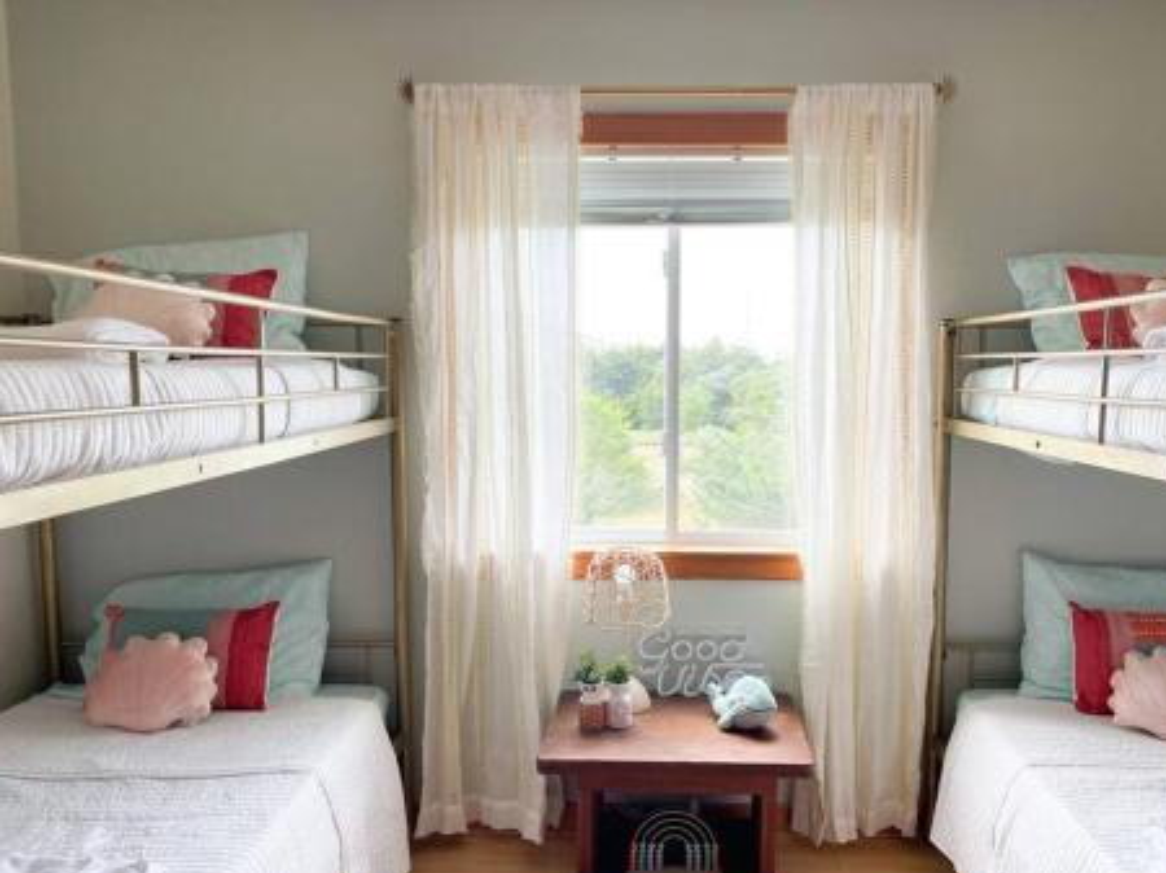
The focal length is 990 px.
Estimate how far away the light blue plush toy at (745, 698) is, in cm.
278.0
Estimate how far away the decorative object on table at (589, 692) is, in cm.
278.1
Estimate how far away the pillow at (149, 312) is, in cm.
242.0
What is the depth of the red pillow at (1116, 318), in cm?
275.4
